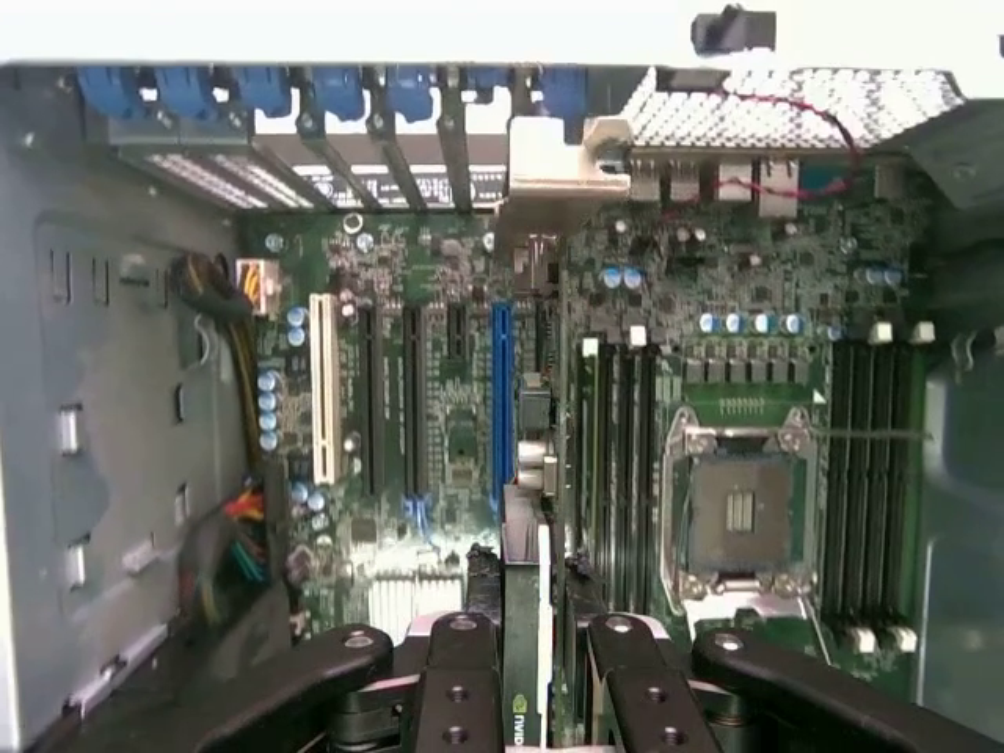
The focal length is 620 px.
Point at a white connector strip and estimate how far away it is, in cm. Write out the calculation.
Pixel: (325, 380)
Endpoints: (323, 293), (327, 483)
Span in the image = √((327 - 323)² + (483 - 293)²) = 190 px
Real span ≈ 8.6 cm
Depth = focal length · real span / span in the image = 620 · 8.6 / 190 = 28.1 cm
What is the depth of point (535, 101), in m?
0.17
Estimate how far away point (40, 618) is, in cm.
16.0
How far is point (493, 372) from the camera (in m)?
0.29
